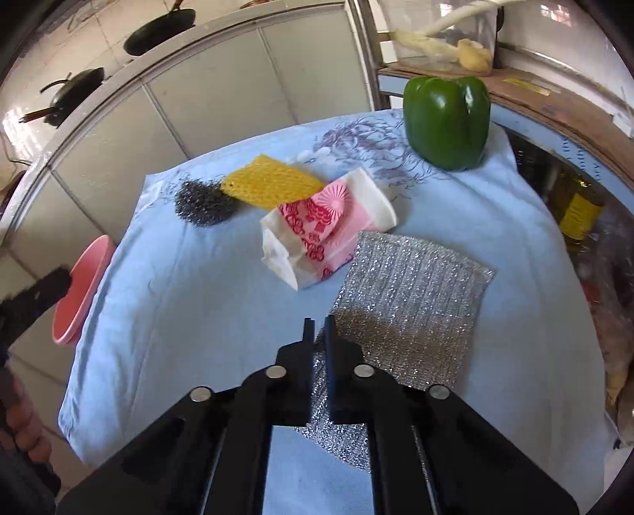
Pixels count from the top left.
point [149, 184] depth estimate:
357 mm
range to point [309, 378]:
79 mm
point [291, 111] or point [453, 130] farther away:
point [291, 111]
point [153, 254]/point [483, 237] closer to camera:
point [483, 237]
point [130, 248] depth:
266 mm
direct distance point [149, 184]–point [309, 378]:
454 mm
